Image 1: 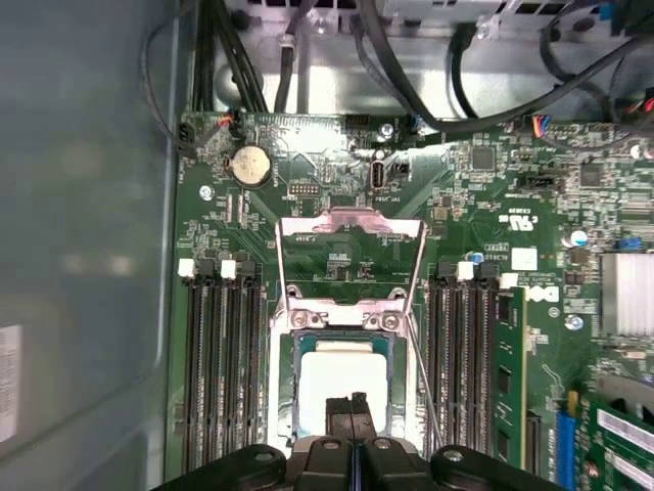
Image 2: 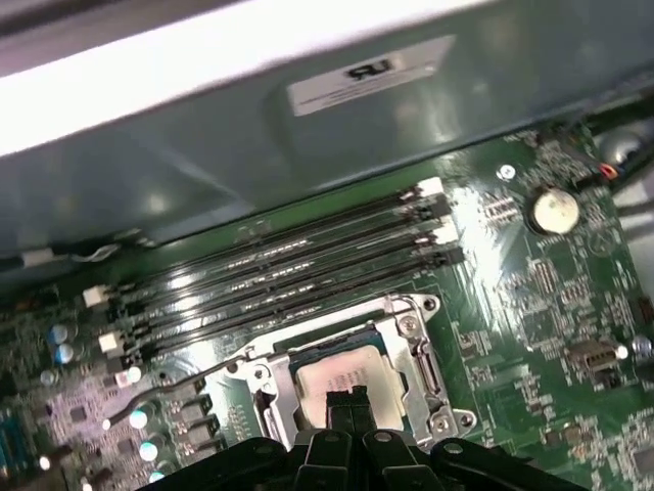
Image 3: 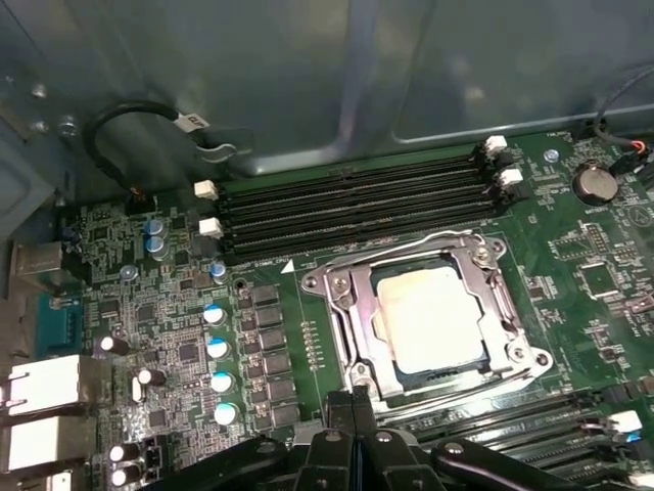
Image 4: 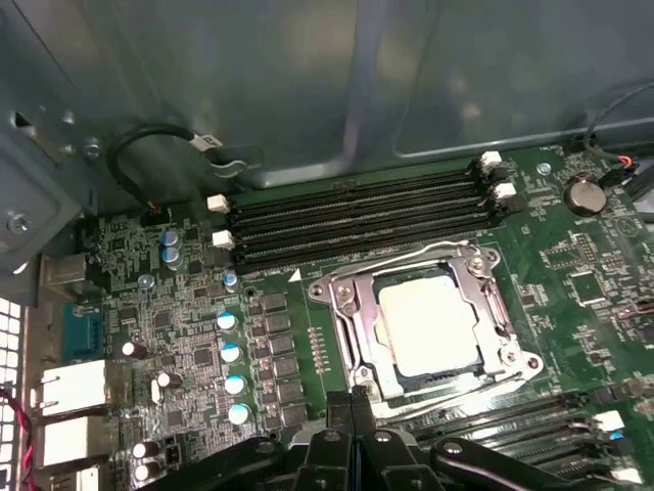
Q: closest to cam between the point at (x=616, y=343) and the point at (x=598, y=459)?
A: point at (x=598, y=459)
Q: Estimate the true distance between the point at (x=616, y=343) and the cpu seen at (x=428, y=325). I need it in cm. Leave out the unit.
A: 9.8
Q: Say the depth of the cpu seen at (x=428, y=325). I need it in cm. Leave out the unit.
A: 19.0
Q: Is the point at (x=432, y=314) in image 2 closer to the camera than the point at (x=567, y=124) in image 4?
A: yes
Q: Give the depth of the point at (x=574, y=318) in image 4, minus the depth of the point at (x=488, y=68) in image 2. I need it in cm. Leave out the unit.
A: 11.3
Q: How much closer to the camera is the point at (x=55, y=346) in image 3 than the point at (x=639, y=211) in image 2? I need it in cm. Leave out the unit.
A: 3.6
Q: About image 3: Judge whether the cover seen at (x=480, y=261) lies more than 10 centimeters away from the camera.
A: yes
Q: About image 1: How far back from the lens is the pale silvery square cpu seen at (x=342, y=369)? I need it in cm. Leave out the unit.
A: 20.2
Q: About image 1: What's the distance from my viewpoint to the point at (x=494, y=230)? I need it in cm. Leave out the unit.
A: 21.4
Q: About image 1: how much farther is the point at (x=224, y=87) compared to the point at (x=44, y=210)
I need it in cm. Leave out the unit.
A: 11.6
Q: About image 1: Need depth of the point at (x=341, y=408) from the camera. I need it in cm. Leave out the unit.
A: 14.4
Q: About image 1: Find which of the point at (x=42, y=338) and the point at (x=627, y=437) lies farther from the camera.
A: point at (x=627, y=437)
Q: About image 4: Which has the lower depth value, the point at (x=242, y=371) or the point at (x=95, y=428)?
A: point at (x=95, y=428)
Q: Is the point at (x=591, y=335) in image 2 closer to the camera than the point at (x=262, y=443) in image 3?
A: no
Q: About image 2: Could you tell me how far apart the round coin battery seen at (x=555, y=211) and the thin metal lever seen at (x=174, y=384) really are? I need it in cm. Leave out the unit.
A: 18.8
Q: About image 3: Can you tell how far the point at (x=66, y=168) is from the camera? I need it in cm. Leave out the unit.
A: 15.9
